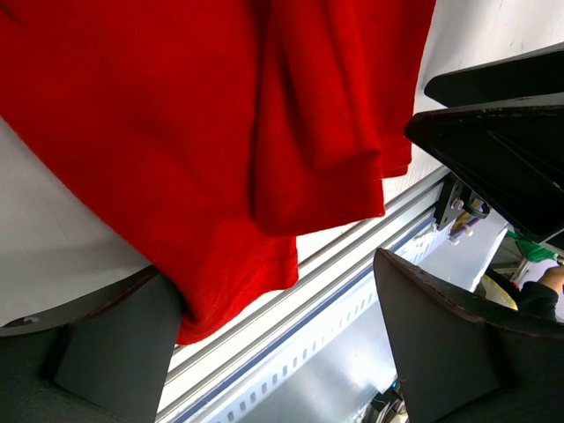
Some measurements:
[INFO] the surface at column 90, row 198 depth (from camera): 11 centimeters
[INFO] the red cloth at pixel column 221, row 132 to the surface at column 13, row 137 dist: 6 centimeters
[INFO] the red cloth at pixel column 221, row 132 camera range: 13 centimeters
[INFO] distant one of the surface at column 307, row 107, the surface at column 55, row 316: the surface at column 307, row 107
[INFO] the surface at column 90, row 198 ↔ the surface at column 138, row 234 distance: 2 centimeters
[INFO] depth of the surface at column 138, row 234: 12 centimeters
